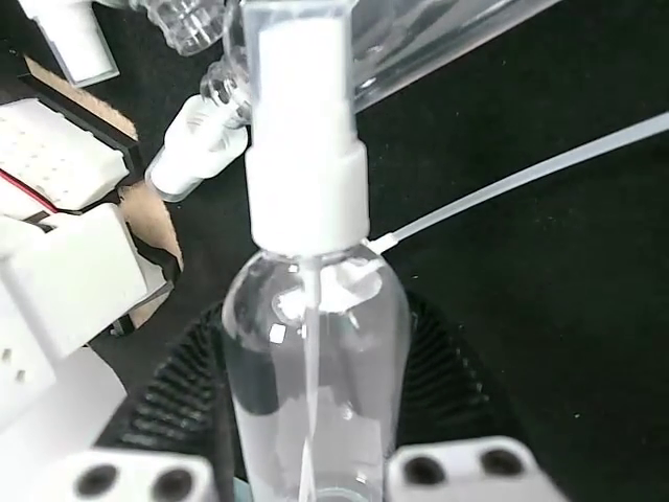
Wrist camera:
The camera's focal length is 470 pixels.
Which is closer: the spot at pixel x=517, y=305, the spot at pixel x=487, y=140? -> The spot at pixel x=487, y=140
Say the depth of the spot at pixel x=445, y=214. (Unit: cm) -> 14.8 centimeters
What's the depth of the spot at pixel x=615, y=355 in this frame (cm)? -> 15.0 centimeters
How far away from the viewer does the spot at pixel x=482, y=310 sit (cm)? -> 16.0 centimeters
